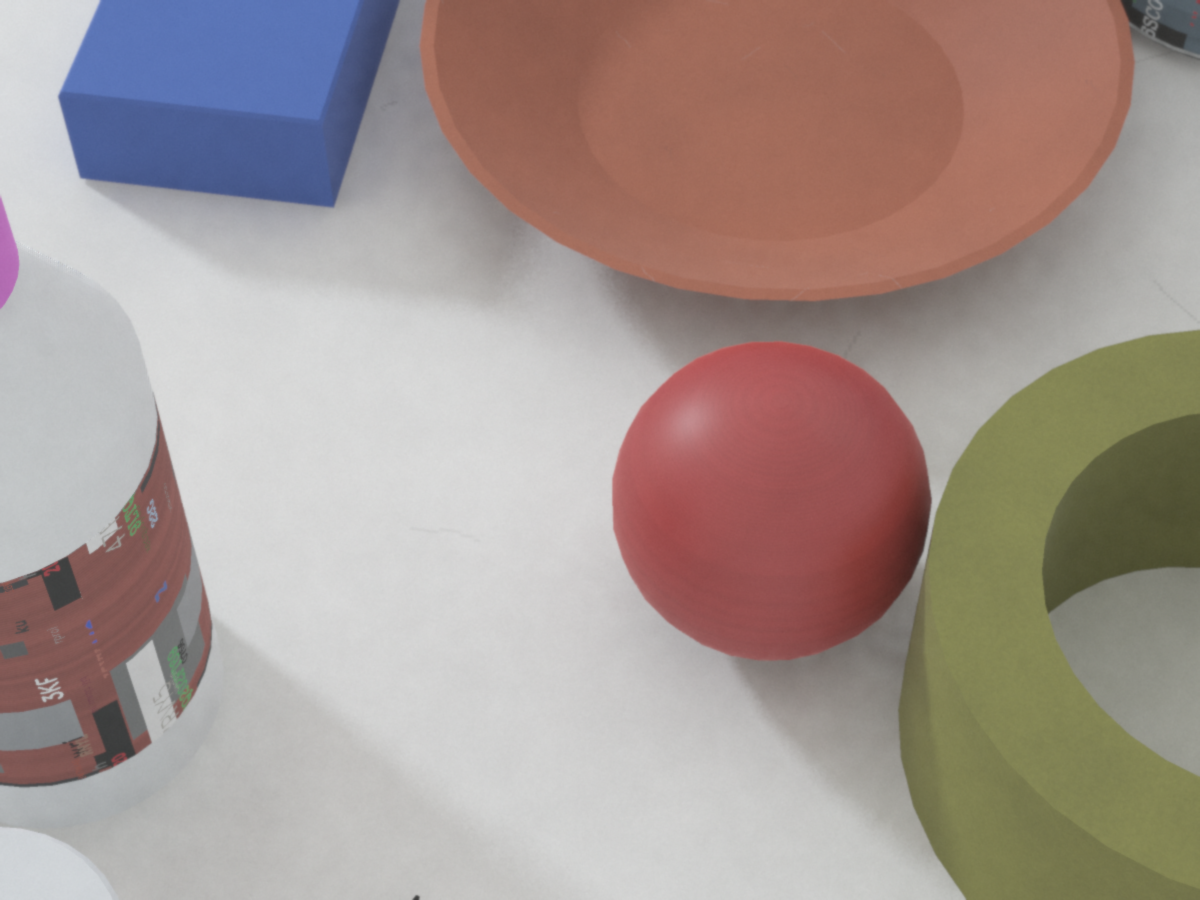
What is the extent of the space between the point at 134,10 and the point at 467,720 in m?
0.180

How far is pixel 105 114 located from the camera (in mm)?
462

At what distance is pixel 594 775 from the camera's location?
1.284 ft

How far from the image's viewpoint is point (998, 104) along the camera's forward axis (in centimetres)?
48.3

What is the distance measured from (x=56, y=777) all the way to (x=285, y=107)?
15.5 centimetres

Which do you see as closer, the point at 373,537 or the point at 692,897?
the point at 692,897

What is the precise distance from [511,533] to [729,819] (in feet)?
0.239

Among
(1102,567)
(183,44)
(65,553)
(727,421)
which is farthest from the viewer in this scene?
(183,44)

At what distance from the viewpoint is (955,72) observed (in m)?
0.494

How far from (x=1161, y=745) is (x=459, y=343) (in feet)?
0.525

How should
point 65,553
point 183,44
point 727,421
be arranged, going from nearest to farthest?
point 65,553, point 727,421, point 183,44

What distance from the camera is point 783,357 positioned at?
0.379 meters

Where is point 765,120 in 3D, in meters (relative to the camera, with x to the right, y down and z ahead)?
(0.036, -0.073, 0.485)

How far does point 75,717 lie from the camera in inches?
14.17

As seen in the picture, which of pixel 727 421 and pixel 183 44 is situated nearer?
pixel 727 421

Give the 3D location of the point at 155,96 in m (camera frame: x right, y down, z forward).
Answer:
(-0.093, -0.074, 0.459)

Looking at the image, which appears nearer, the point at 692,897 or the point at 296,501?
the point at 692,897

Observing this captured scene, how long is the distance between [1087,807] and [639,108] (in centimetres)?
21.2

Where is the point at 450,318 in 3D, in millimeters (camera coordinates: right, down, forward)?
(-31, -27, 456)

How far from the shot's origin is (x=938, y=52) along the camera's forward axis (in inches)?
19.62

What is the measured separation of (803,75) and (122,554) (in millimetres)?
219

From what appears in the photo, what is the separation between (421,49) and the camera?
1.547 ft

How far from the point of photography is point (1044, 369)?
447 mm
